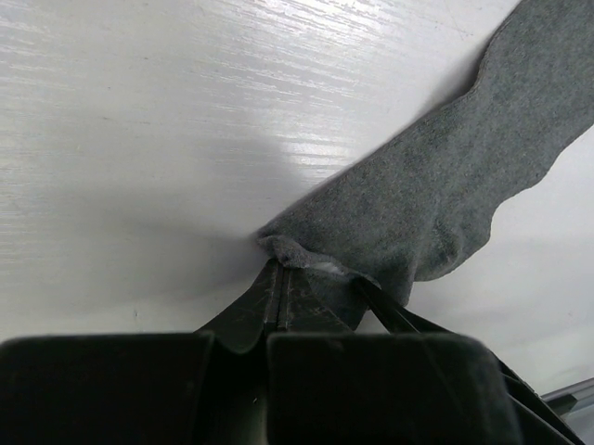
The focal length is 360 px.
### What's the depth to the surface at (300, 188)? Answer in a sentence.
Looking through the camera, the surface at (300, 188) is about 140 mm away.

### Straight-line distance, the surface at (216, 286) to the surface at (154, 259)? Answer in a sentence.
The surface at (216, 286) and the surface at (154, 259) are 29 mm apart.

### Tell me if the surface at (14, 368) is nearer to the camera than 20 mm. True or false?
False

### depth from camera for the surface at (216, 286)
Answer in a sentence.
The surface at (216, 286) lies at roughly 149 mm from the camera.

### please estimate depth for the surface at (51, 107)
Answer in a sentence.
The depth of the surface at (51, 107) is 95 mm.

